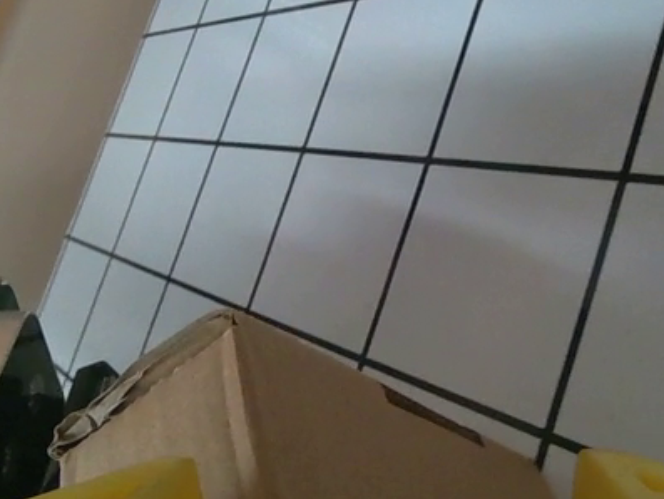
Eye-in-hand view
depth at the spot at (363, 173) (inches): 13.7
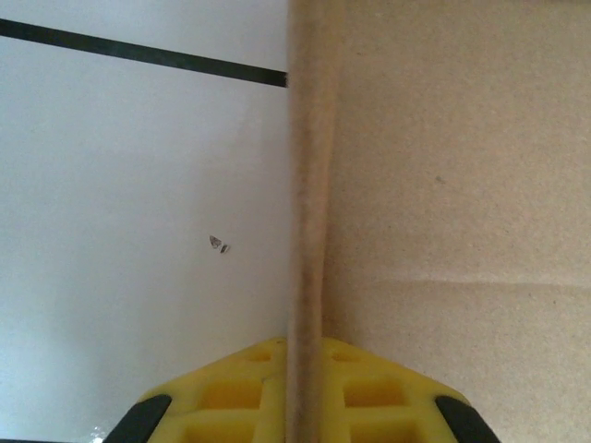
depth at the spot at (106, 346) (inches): 3.6
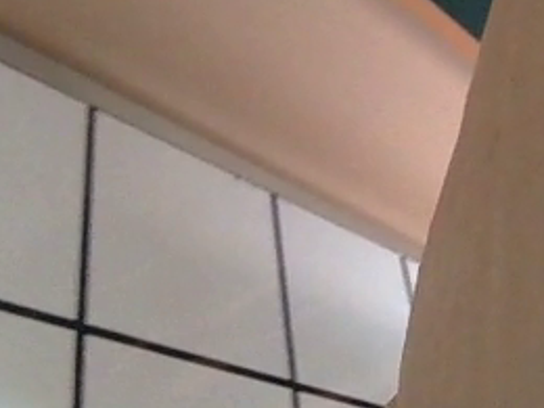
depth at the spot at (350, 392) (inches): 14.6
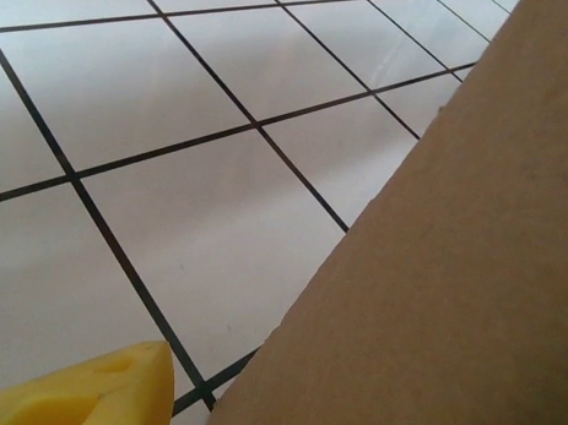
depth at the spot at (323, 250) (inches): 8.7
